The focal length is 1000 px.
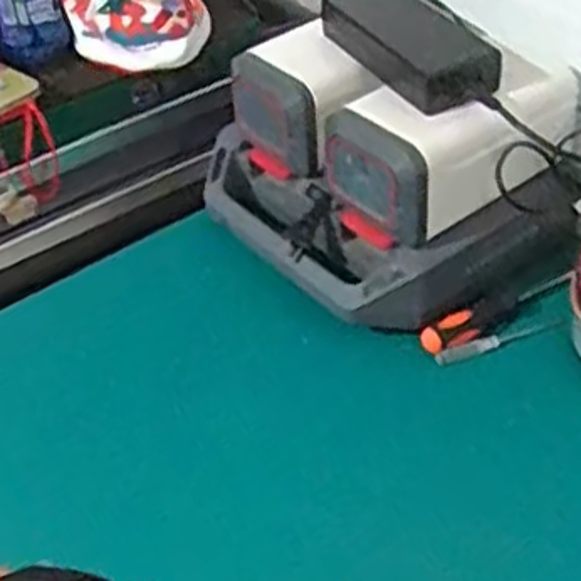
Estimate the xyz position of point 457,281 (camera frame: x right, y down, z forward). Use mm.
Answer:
(134, -8, 817)

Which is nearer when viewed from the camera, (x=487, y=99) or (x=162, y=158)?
(x=487, y=99)

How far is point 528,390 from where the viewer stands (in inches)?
32.51

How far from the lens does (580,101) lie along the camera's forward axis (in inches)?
33.47

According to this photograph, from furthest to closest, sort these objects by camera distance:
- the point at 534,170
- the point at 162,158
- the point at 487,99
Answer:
the point at 162,158 → the point at 534,170 → the point at 487,99

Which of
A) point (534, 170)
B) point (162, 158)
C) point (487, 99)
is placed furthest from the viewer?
point (162, 158)

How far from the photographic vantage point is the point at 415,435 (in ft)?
2.760

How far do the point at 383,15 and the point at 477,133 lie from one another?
235 mm

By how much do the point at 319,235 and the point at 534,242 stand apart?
178 mm

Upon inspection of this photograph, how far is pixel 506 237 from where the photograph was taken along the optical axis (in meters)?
0.826

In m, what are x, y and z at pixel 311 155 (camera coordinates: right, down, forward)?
(0.018, -0.119, 0.879)

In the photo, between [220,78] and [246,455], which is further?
[220,78]

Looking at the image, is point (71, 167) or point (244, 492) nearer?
point (244, 492)

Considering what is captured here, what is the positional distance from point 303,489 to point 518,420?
0.609ft

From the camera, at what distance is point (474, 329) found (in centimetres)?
83.3

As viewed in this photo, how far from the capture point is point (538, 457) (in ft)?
2.725

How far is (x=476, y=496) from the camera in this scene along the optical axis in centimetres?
83.7

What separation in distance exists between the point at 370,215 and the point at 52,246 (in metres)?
0.359

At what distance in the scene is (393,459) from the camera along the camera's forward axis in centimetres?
84.5

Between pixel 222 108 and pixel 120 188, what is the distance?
5.21 inches

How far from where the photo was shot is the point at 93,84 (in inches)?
36.98

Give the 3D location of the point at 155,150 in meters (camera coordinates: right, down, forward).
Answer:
(-0.136, -0.141, 0.996)

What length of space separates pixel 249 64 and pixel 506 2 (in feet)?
0.779
